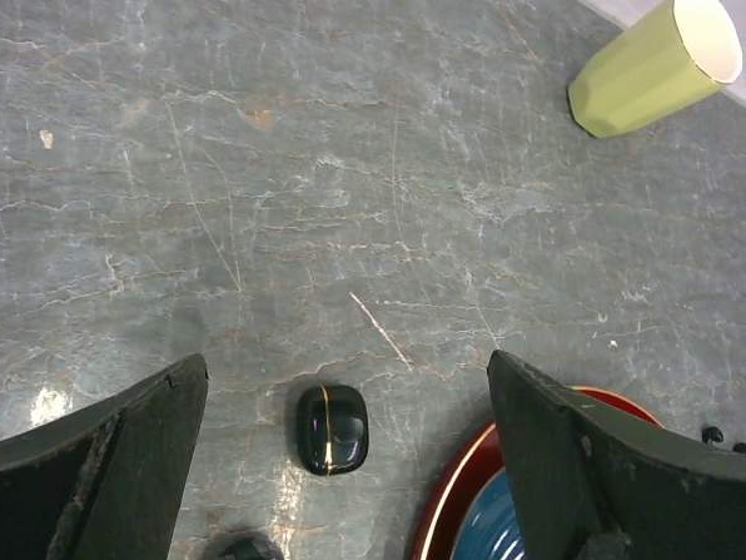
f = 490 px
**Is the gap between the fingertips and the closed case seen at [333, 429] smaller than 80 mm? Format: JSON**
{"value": false}

